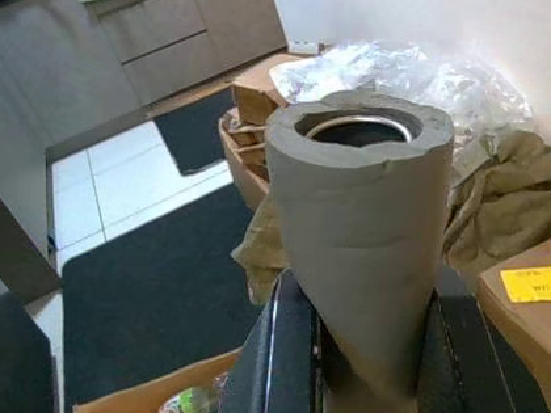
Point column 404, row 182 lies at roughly 7 cm from the camera.
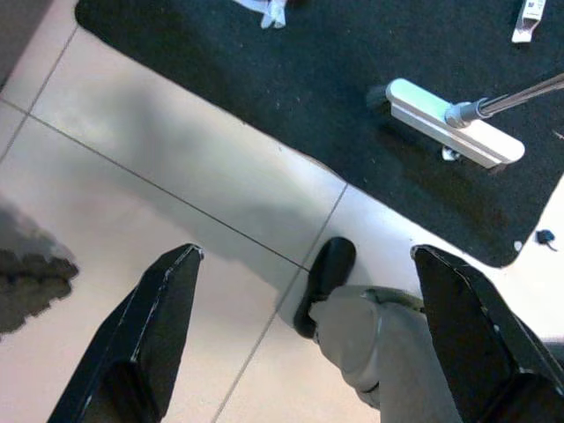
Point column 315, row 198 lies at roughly 67 cm from the camera.
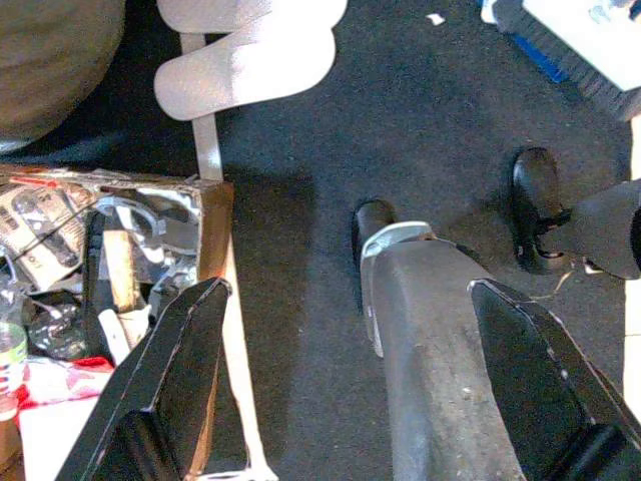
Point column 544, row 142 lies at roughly 61 cm from the camera.
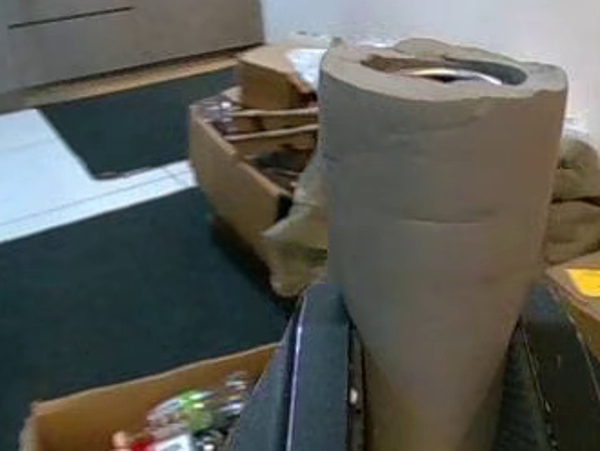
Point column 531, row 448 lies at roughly 7 cm from the camera.
